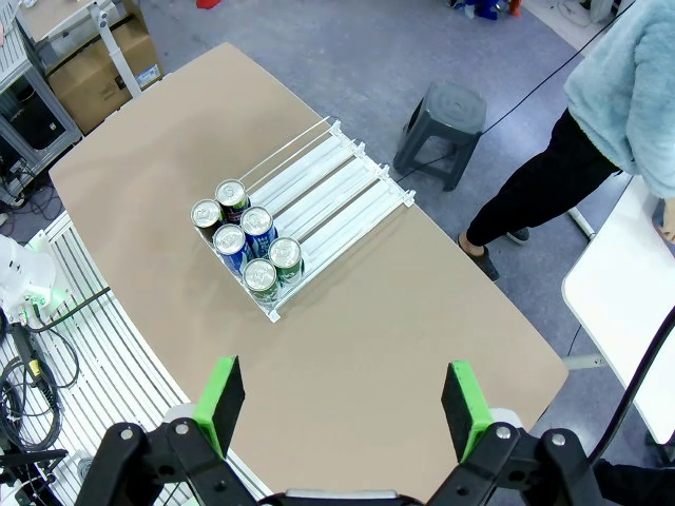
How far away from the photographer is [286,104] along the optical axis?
834mm

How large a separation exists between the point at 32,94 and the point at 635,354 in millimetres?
2573

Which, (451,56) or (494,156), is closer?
(494,156)

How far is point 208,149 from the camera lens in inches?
31.08

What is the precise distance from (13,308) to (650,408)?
1.653 meters

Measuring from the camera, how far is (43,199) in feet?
5.388

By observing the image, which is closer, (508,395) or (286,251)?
(286,251)

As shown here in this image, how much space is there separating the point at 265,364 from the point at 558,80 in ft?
8.806

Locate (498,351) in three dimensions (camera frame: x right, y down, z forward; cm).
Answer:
(32.6, 17.6, 70.0)

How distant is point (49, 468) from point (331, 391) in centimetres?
74.7

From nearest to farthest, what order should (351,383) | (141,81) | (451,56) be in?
1. (351,383)
2. (141,81)
3. (451,56)

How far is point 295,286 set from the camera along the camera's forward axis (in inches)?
27.61

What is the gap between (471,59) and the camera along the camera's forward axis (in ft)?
6.824

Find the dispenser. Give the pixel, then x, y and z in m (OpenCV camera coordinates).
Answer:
[326,183], at (-0.019, -0.166, 0.776)

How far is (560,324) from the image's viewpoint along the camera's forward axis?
1.667 m

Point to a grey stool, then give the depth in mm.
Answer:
[454,111], 1437 mm

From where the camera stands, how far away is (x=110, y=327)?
31.04 inches

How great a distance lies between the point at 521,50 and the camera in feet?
7.136

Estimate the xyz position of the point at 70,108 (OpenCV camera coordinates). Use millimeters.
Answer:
(-1385, -815, 1521)
